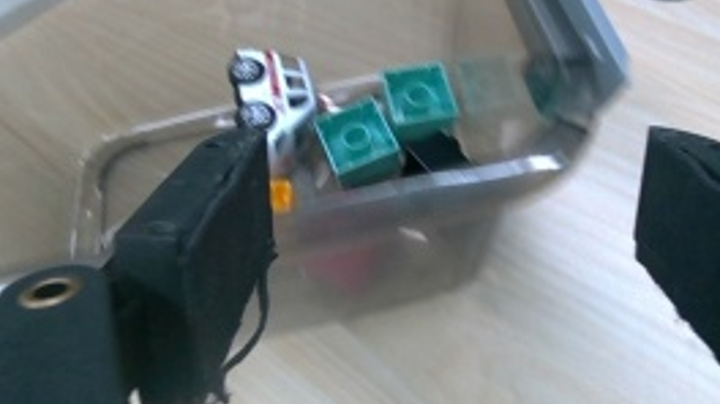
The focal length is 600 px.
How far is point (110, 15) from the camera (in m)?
0.274
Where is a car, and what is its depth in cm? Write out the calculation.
Position in the image: (268, 77)
Edge pixels: (266, 51), (286, 172)
Apparent size = √((286 - 266)² + (172 - 51)²) = 123 px
Real size ≈ 6.1 cm
Distance from the camera = focal length × real size / apparent size = 600 × 6.1 / 123 = 29.8 cm
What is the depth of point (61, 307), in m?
0.061
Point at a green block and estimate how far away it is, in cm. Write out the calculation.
Position in the image: (361, 146)
Edge pixels: (327, 158), (390, 132)
Apparent size = √((390 - 327)² + (158 - 132)²) = 68 px
Real size ≈ 3.2 cm
Distance from the camera = focal length × real size / apparent size = 600 × 3.2 / 68 = 28.2 cm
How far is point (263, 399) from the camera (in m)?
0.244
